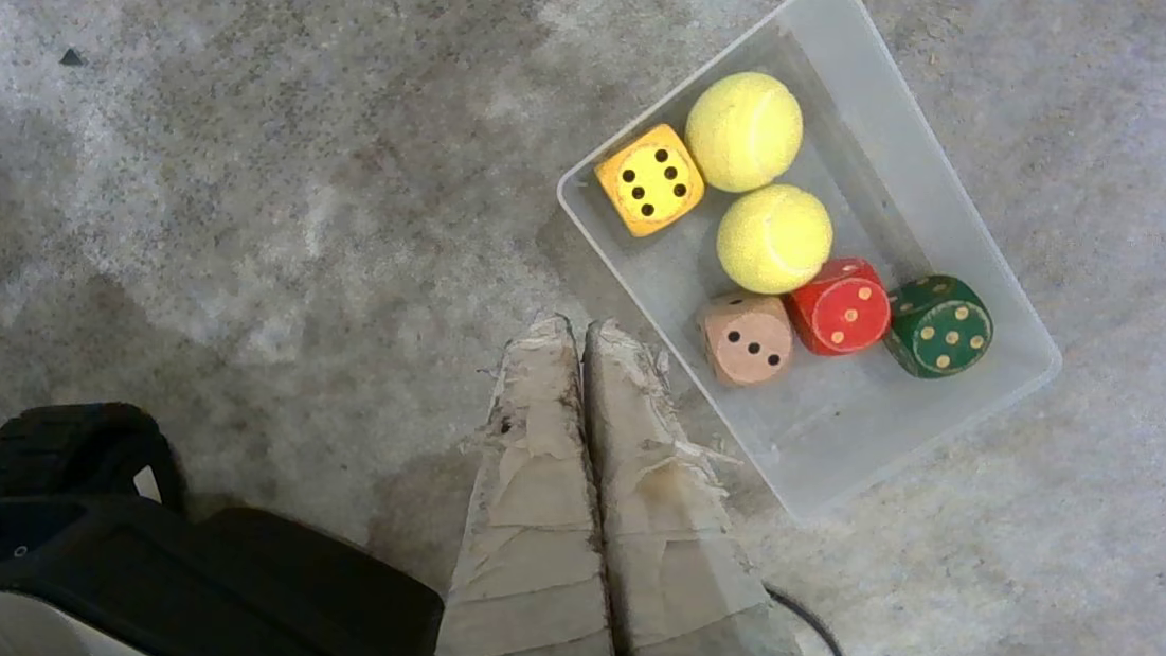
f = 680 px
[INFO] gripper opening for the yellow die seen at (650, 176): 5 cm
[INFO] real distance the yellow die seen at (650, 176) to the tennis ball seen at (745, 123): 6 cm
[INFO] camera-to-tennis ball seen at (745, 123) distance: 36 cm
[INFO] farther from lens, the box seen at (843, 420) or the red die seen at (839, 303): the box
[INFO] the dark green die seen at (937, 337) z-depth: 40 cm
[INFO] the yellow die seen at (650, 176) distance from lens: 38 cm
